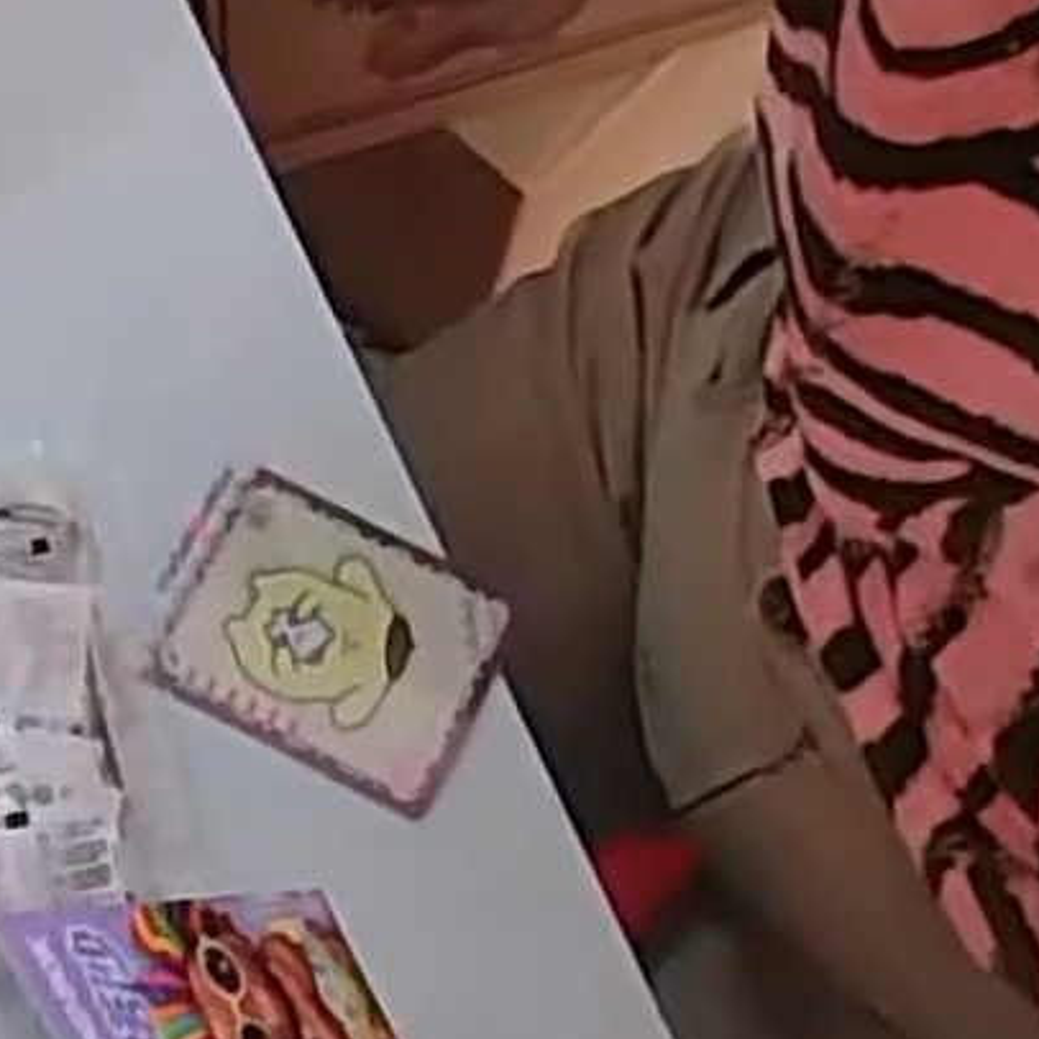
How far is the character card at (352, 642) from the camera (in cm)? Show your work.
Endpoints: (171, 557), (477, 716)
True size: about 8.6 cm
Size in the image = sqrt((477 - 171)^2 + (716 - 557)^2) = 345 px
Focal length: about 1900 px
Distance = focal length * true size / size in the image = 1900 * 8.6 / 345 = 47.4 cm
